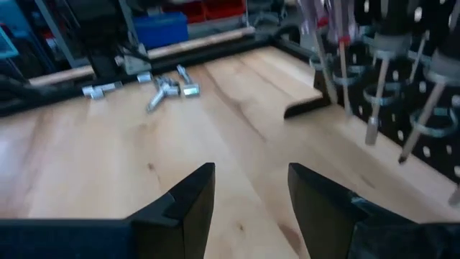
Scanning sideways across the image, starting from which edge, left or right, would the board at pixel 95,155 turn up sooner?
left
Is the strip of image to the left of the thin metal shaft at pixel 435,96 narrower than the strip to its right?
no
